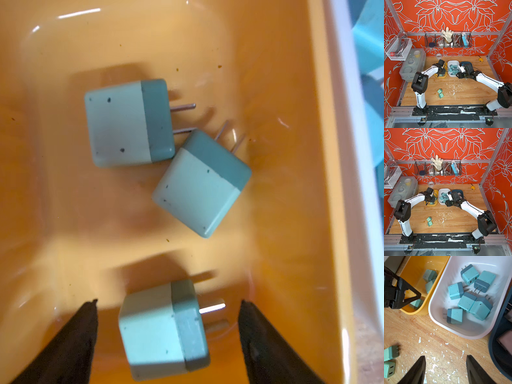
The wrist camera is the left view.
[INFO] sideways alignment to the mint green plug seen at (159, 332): left: 3 mm
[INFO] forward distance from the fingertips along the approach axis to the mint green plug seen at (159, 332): 12 mm
